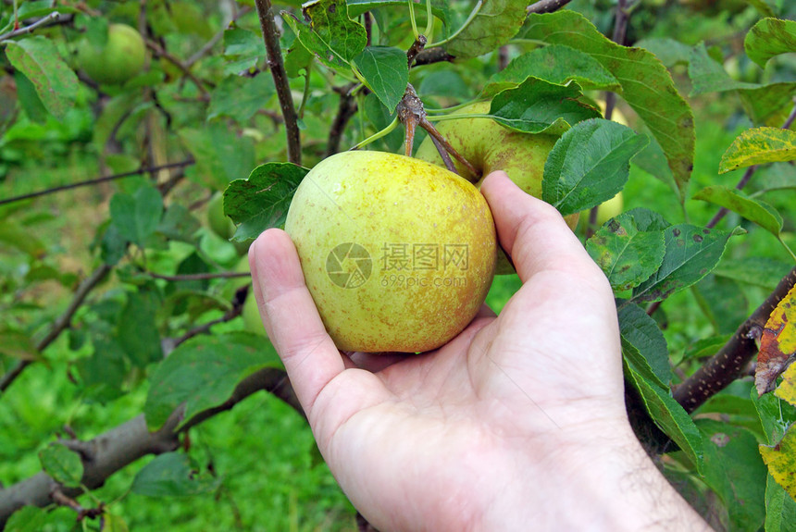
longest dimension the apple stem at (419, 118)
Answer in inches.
1.5

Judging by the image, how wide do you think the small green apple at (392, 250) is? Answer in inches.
2.8

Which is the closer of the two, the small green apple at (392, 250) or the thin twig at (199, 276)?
small green apple

